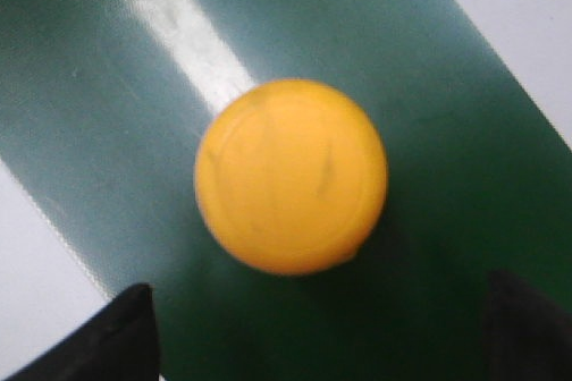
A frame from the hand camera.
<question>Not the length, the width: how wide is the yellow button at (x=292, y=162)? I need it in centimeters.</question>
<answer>4.0 cm</answer>
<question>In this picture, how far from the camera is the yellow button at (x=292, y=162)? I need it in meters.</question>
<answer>0.113 m</answer>
